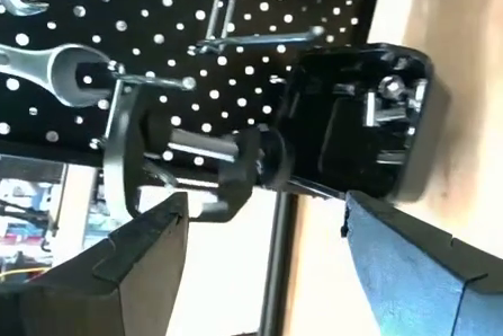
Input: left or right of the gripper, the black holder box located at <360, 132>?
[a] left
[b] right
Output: b
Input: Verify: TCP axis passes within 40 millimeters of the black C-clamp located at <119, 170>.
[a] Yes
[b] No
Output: b
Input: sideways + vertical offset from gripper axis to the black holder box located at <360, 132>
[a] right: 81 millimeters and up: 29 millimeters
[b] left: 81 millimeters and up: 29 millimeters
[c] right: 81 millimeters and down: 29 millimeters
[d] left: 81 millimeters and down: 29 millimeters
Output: c
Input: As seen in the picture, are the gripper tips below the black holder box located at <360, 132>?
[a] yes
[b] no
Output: a
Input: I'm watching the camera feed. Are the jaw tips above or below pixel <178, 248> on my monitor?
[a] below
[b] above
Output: b
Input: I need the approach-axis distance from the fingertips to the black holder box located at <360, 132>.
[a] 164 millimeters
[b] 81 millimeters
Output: a
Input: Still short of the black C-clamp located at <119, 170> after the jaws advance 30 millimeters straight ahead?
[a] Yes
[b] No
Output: a
